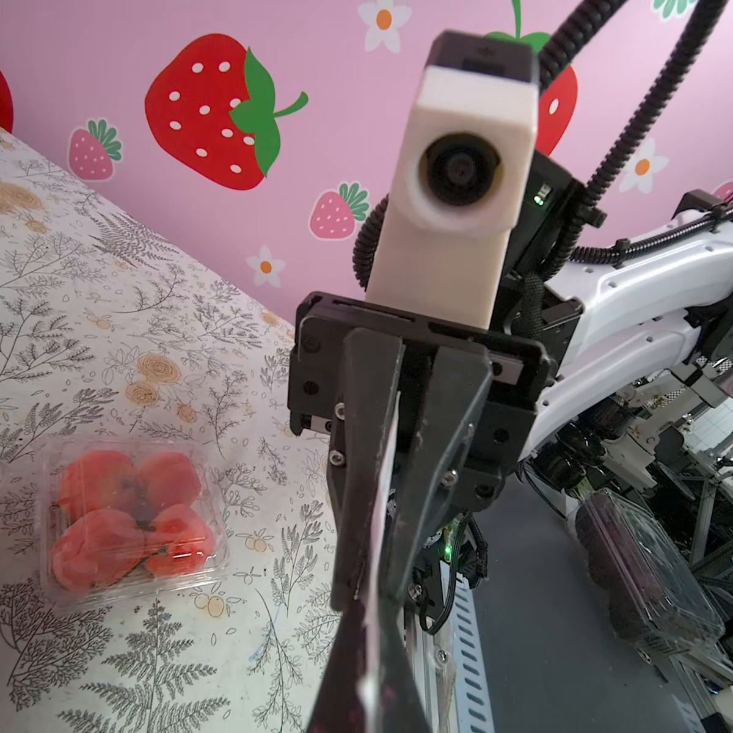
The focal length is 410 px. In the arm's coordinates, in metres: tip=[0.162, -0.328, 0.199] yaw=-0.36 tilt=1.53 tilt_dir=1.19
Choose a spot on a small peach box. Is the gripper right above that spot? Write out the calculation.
Small peach box: at (133, 519)
Going straight down, the gripper lands: below the image
Gap right in the image ≈ -0.072 m
Gap up in the image ≈ 0.111 m
Image right, in the arm's axes = (cos(yaw), sin(yaw)) = (cos(-0.36), sin(-0.36)) = (0.936, -0.352)
Image up, in the arm's axes = (-sin(yaw), cos(yaw)) = (0.352, 0.936)
Move = gap right * image right + gap up * image up = -0.072 * (0.936, -0.352) + 0.111 * (0.352, 0.936) = (-0.028, 0.129) m
Target = tip + move = (0.162, -0.328) + (-0.028, 0.129) = (0.134, -0.199) m
Distance to move = sqrt((-0.028)^2 + 0.129^2) = 0.132 m
Lined up (within 0.02 m)? 0.132 >= 0.02, so no
